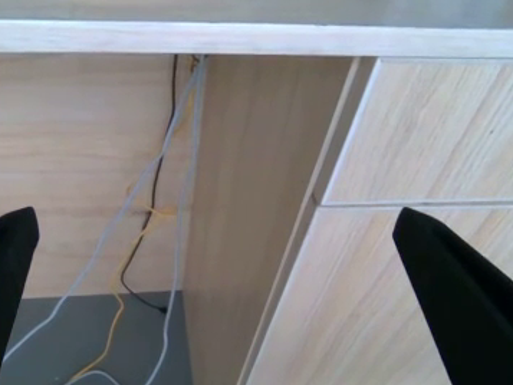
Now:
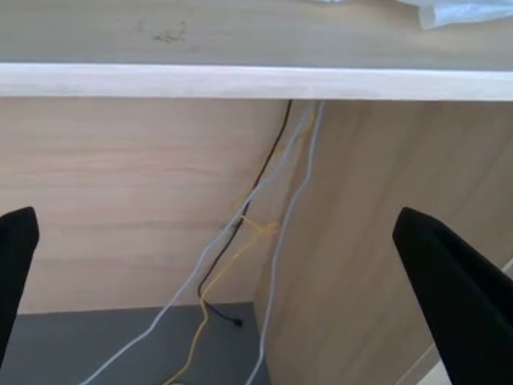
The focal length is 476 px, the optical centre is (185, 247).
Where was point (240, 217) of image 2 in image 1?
[150, 203]
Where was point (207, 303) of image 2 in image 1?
[132, 292]
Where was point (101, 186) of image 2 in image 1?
[3, 171]
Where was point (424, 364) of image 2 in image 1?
[256, 341]
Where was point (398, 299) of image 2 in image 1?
[244, 277]
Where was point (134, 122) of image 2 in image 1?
[23, 106]
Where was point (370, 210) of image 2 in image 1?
[231, 190]
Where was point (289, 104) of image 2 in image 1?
[178, 86]
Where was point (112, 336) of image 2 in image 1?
[37, 323]
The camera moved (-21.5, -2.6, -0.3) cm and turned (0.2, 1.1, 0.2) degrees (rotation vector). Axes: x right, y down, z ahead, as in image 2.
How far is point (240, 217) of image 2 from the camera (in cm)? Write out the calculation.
Match in image 1: (150, 203)
Lens distortion: small
With the camera's turn undone = (150, 203) rotated by (-0.2, -1.1, -0.2) degrees = (141, 205)
Disparity in x = 141 - 240 = -99 px
Pixels from centre = 141 - 185 = -44 px
Depth = (focal length * move right - pixels from centre * move ahead) / disparity = (476 * (-21.5) - (-44) * (-0.3)) / (-99) = (-10234 - 13.2) / (-99) = -10247.2 / (-99) = 103.5 cm
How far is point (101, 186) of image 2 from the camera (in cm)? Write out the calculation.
Match in image 1: (3, 171)
Lens distortion: small
With the camera's turn undone = (3, 171) rotated by (-0.2, -1.1, -0.2) degrees = (-8, 173)
Disparity in x = -8 - 101 = -109 px
Pixels from centre = -8 - 185 = -193 px
Depth = (focal length * move right - pixels from centre * move ahead) / disparity = (476 * (-21.5) - (-193) * (-0.3)) / (-109) = (-10234 - 57.9) / (-109) = -10291.9 / (-109) = 94.4 cm
